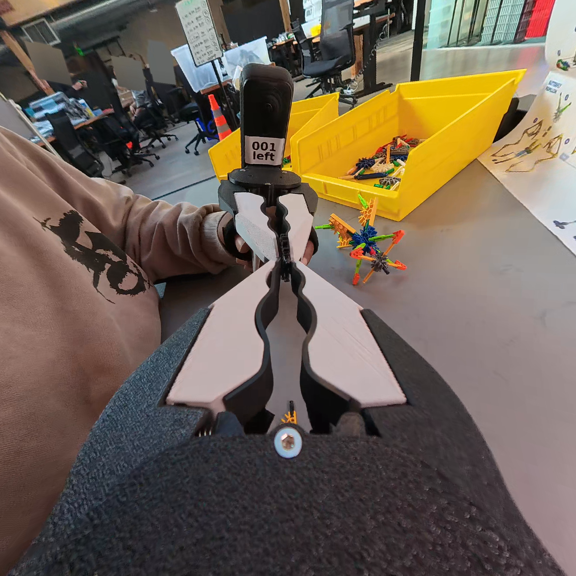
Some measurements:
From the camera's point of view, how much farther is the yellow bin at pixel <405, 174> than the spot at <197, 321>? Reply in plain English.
Depth difference is 20.7 centimeters.
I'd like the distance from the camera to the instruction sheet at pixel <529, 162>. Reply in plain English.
Around 36.3 centimeters.
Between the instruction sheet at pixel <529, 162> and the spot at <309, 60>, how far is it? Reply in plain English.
About 423.9 centimeters.
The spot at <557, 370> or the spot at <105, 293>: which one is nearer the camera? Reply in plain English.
The spot at <557, 370>.
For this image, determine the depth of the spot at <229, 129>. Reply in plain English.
I'd say 242.6 centimeters.
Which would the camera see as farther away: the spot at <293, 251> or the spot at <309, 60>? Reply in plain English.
Probably the spot at <309, 60>.
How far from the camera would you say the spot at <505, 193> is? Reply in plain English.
34.1 centimeters or so.
